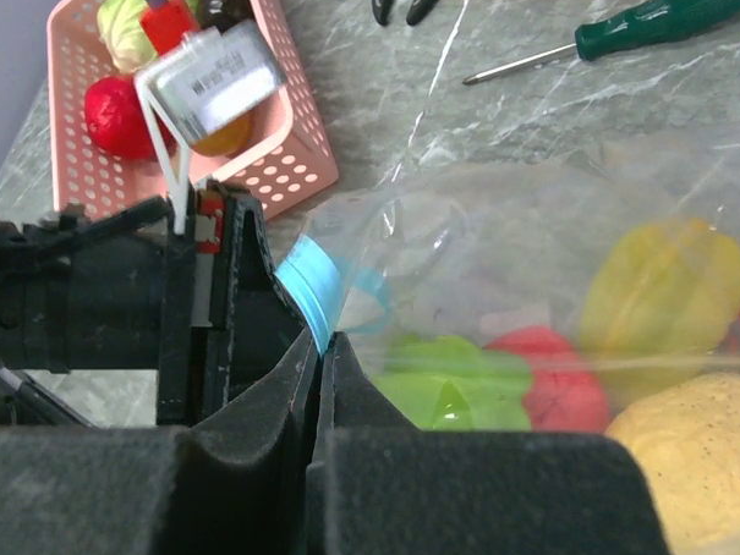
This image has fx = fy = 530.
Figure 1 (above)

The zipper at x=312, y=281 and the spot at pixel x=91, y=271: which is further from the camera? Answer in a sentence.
Of the zipper at x=312, y=281 and the spot at pixel x=91, y=271, the one farther from the camera is the spot at pixel x=91, y=271.
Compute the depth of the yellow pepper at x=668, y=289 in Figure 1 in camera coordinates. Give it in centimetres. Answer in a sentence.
The yellow pepper at x=668, y=289 in Figure 1 appears at a camera distance of 27.0 cm.
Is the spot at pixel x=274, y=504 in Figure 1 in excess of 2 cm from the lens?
yep
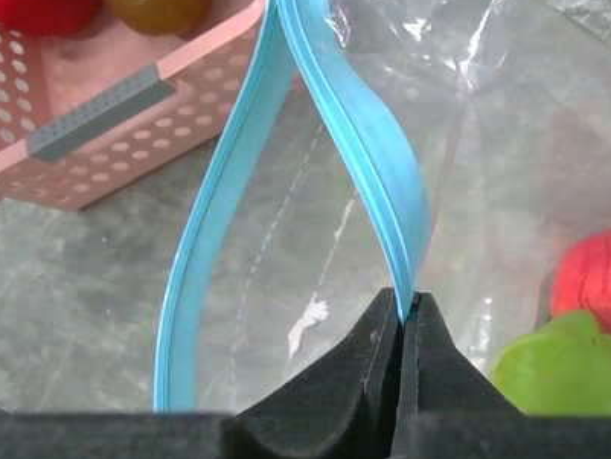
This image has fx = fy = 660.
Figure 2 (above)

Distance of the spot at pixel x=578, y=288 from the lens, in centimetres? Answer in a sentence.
Relative to the camera, the spot at pixel x=578, y=288 sits at a depth of 22.9 cm.
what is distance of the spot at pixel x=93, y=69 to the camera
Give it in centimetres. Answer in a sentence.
Relative to the camera, the spot at pixel x=93, y=69 sits at a depth of 46.0 cm.
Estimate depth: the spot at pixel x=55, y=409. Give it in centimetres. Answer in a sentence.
The z-distance from the camera to the spot at pixel x=55, y=409 is 41.7 cm.
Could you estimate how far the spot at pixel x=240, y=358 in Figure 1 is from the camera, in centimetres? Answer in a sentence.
The photo places the spot at pixel x=240, y=358 in Figure 1 at a depth of 22.3 cm.
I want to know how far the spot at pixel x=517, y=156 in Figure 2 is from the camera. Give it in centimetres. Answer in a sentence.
The spot at pixel x=517, y=156 in Figure 2 is at a depth of 30.0 cm.
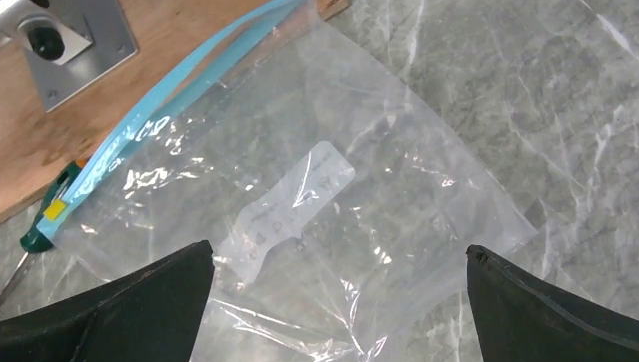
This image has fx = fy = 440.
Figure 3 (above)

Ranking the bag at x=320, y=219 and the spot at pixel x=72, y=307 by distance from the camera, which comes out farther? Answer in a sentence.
When the bag at x=320, y=219 and the spot at pixel x=72, y=307 are compared by camera distance, the farther is the bag at x=320, y=219.
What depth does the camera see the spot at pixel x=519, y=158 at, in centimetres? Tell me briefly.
The depth of the spot at pixel x=519, y=158 is 27.9 cm.
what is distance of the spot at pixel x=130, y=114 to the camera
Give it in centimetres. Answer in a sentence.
The camera is separated from the spot at pixel x=130, y=114 by 31.0 cm.
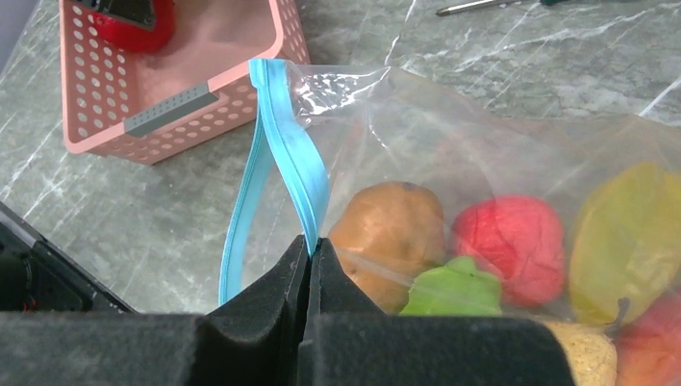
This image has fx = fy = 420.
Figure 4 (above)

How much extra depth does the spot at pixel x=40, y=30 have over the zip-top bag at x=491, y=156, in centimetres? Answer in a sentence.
Subtracting the depth of the zip-top bag at x=491, y=156 from that of the spot at pixel x=40, y=30 gives 23.4 cm.
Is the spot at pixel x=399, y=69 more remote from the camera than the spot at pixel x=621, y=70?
yep
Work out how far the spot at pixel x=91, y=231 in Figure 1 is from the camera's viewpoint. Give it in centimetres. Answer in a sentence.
The distance between the camera and the spot at pixel x=91, y=231 in Figure 1 comes out to 18.9 cm.
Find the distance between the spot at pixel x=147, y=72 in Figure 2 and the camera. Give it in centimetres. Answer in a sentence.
Seen from the camera, the spot at pixel x=147, y=72 in Figure 2 lies at a depth of 32.2 cm.
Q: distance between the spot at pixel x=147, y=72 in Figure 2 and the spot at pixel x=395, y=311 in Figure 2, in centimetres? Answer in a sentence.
A string stretched from the spot at pixel x=147, y=72 in Figure 2 to the spot at pixel x=395, y=311 in Figure 2 would measure 23.4 cm.
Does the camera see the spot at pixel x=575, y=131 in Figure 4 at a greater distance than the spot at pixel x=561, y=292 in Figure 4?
yep
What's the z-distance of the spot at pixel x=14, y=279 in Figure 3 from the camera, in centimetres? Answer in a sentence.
The spot at pixel x=14, y=279 in Figure 3 sits 38.6 cm from the camera.
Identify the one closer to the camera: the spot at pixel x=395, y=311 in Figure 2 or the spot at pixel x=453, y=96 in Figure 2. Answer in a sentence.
When the spot at pixel x=395, y=311 in Figure 2 and the spot at pixel x=453, y=96 in Figure 2 are compared by distance to the camera, the closer is the spot at pixel x=395, y=311 in Figure 2.
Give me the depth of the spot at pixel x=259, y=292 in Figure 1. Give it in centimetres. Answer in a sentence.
From the lens, the spot at pixel x=259, y=292 in Figure 1 is about 21.7 cm away.
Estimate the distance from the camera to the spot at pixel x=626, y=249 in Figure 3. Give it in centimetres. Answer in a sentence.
The spot at pixel x=626, y=249 in Figure 3 appears at a camera distance of 24.9 cm.
